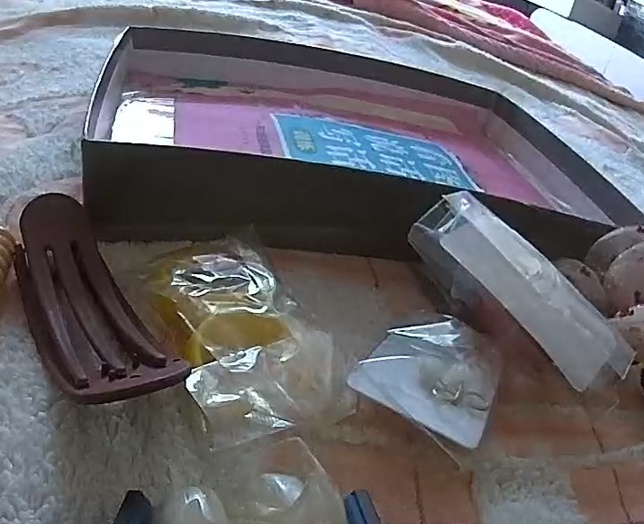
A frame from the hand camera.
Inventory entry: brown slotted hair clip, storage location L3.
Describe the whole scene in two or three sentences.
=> Several small items lie on a soft, fluffy fabric with pale and orange-brown areas, in front of an open dark box with pink and blue printed material inside. They include a brown slotted hair clip, some clear plastic packets and a clear, narrow package. Parts of a dark-tipped gripper show at the bottom edge.
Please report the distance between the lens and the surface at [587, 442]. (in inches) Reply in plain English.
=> The depth is 6.7 inches.
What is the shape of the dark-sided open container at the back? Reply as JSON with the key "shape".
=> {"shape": "rectangular"}
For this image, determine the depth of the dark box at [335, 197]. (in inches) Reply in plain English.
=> I'd estimate 8.4 inches.
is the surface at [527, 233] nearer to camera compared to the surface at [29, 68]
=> Yes
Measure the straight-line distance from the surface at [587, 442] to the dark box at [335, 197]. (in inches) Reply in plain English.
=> My estimate is 5.0 inches.
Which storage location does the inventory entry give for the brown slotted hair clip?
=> The inventory entry gives its storage location as L3.
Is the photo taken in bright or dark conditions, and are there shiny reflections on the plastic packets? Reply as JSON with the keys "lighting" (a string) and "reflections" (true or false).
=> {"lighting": "bright", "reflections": true}
